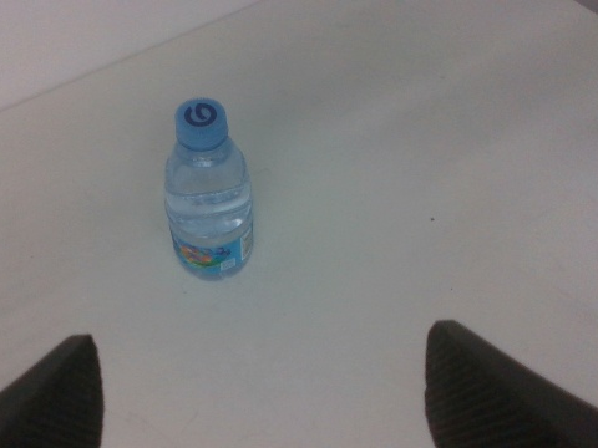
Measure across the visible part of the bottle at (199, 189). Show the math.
Actual size ≈ 5.9 cm
Endpoints: (166, 189), (251, 189)
Apparent size = 251 − 166 = 85 px
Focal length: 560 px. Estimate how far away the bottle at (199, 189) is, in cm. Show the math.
Depth = focal length × actual size ÷ apparent size = 560 × 5.9 ÷ 85 = 38.9 cm
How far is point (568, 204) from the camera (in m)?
0.503
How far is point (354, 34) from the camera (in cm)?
64.4
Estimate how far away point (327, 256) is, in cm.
47.5
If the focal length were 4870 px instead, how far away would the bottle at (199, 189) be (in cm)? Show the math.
Depth = focal length × actual size ÷ apparent size = 4870 × 5.9 ÷ 85 = 338.0 cm
